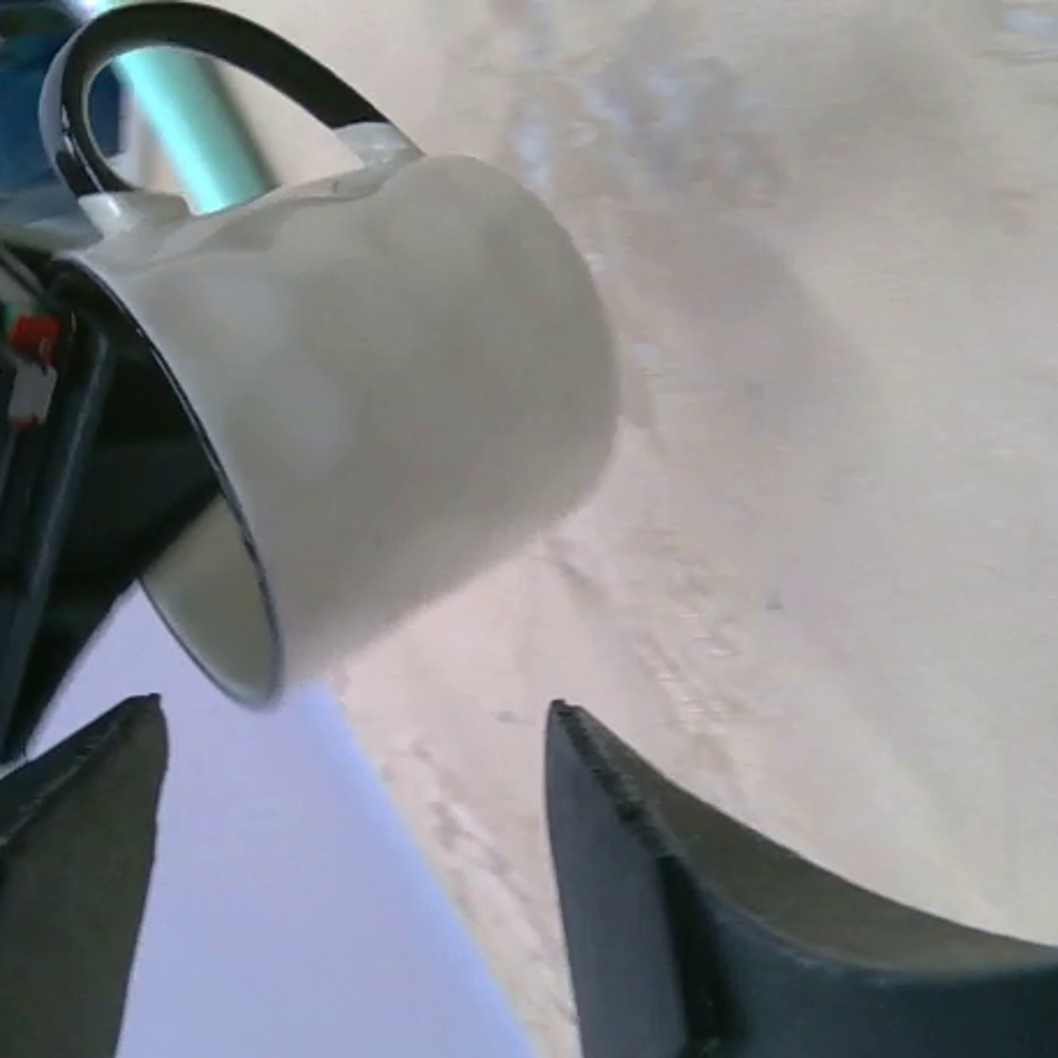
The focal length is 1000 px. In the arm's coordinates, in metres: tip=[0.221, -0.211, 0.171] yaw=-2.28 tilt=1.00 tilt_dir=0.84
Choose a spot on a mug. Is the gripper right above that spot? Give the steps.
Mug: at (368, 310)
Going straight down, the gripper lands at: (1005, 383)
Gap right in the image ~ -0.055 m
Gap up in the image ~ 0.028 m
Image right, in the arm's axes = (cos(yaw), sin(yaw)) = (cos(-2.28), sin(-2.28)) = (-0.651, -0.759)
Image up, in the arm's axes = (-sin(yaw), cos(yaw)) = (0.759, -0.651)
Move = gap right * image right + gap up * image up = -0.055 * (-0.651, -0.759) + 0.028 * (0.759, -0.651) = (0.057, 0.024) m
Goal = tip + move = (0.221, -0.211) + (0.057, 0.024) = (0.278, -0.187) m
Distance to move = sqrt(0.057**2 + 0.024**2) = 0.062 m
Lined up (within 0.02 m)? 0.062 >= 0.02, so no
